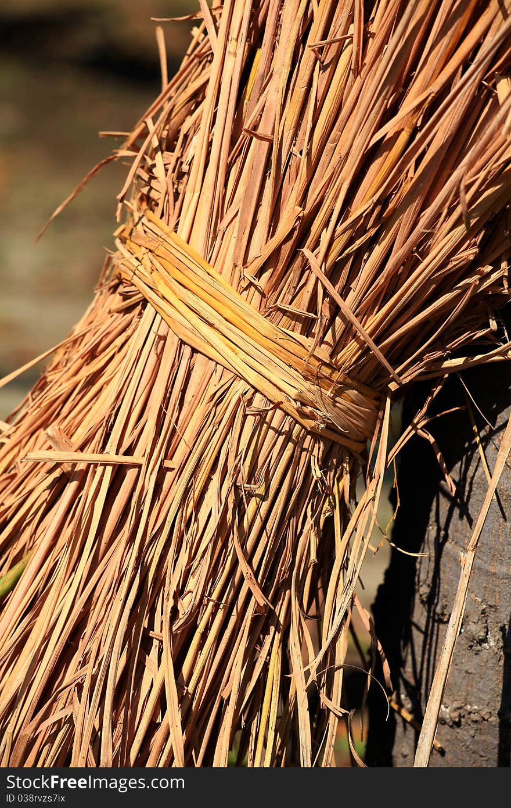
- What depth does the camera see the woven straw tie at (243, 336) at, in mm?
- The camera is 375mm from the woven straw tie at (243, 336).
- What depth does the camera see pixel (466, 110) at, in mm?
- The camera is 354mm from pixel (466, 110).
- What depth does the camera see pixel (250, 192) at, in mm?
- The camera is 380mm from pixel (250, 192).
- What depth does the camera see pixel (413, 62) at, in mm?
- The camera is 355mm from pixel (413, 62).
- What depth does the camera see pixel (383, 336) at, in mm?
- The camera is 391mm from pixel (383, 336).
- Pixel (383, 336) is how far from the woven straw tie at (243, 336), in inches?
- Somewhere around 2.4in.
